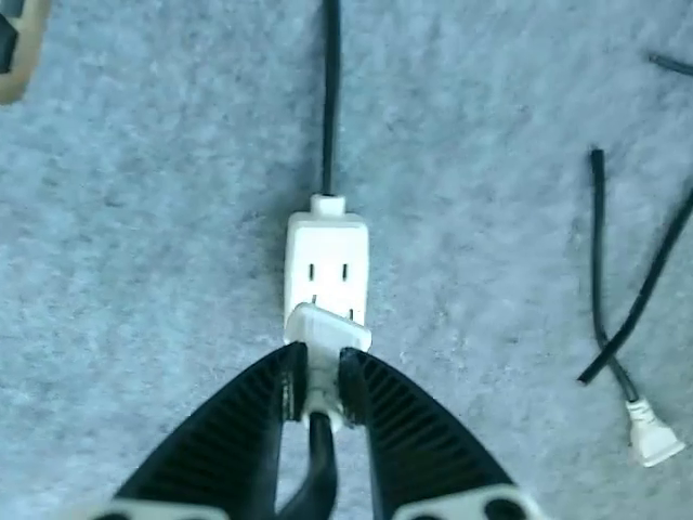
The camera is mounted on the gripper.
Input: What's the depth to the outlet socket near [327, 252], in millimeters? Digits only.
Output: 172
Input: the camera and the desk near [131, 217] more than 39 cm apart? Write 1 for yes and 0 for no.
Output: 0
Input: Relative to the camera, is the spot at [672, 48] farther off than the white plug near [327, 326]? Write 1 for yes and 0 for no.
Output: 1
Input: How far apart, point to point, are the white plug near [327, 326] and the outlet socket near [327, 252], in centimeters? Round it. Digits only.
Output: 4
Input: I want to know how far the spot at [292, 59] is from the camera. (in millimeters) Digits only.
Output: 165
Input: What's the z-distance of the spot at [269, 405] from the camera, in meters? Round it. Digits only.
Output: 0.10
